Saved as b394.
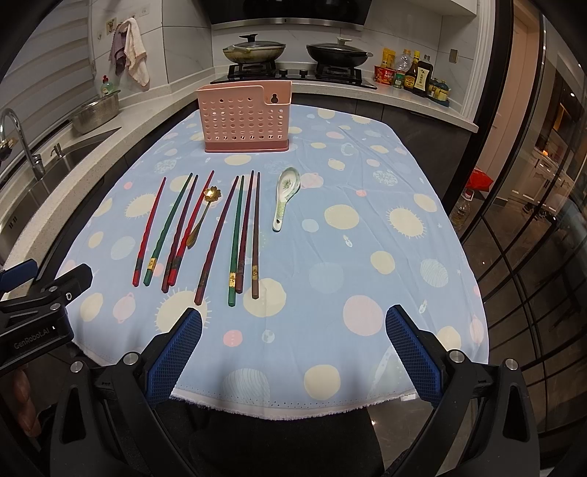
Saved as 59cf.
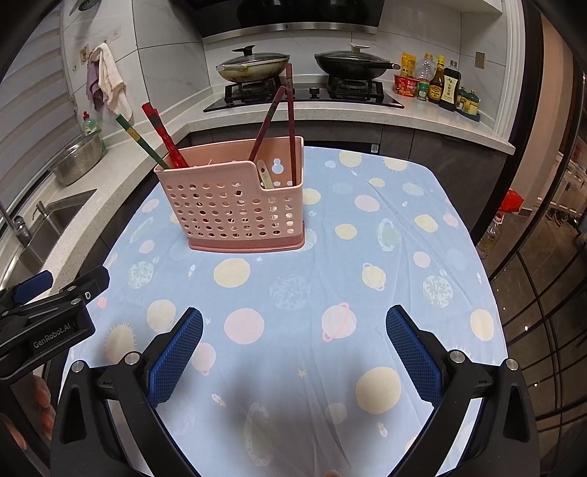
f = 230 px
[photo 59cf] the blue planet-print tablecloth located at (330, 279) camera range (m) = 0.292
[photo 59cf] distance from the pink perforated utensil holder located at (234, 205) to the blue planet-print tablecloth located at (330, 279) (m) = 0.153
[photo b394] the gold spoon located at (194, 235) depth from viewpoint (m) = 0.287
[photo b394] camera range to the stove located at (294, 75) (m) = 0.829
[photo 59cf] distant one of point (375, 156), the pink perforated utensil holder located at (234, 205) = point (375, 156)
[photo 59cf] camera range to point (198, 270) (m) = 0.308
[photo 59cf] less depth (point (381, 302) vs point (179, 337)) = point (179, 337)
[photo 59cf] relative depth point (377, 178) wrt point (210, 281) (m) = 0.141
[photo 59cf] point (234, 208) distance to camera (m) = 0.269
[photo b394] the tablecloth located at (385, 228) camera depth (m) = 0.315
